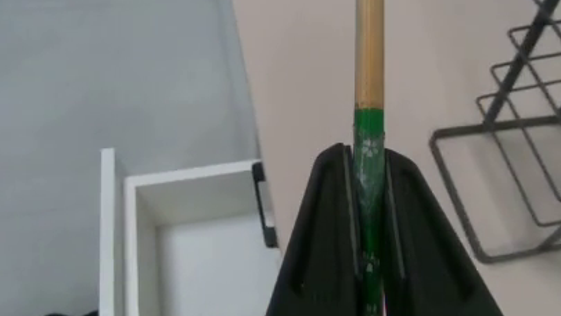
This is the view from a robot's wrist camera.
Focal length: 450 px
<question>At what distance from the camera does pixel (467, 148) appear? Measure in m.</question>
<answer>0.354 metres</answer>
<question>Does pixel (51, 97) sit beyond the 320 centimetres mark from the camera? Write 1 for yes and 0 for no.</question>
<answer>0</answer>
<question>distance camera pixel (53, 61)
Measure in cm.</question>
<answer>138.8 centimetres</answer>
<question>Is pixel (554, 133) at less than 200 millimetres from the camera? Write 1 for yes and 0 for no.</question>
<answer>0</answer>
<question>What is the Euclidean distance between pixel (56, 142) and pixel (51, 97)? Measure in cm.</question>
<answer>15.9 centimetres</answer>
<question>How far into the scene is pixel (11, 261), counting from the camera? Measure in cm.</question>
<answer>106.0 centimetres</answer>
